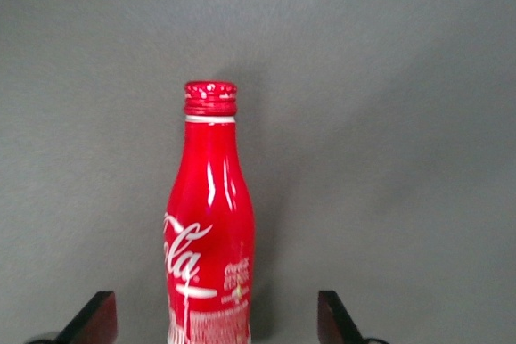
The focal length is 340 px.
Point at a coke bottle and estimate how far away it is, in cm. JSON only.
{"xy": [209, 218], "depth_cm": 16.1}
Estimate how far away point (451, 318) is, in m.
0.25
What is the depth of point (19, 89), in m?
0.20
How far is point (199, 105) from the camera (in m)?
0.17
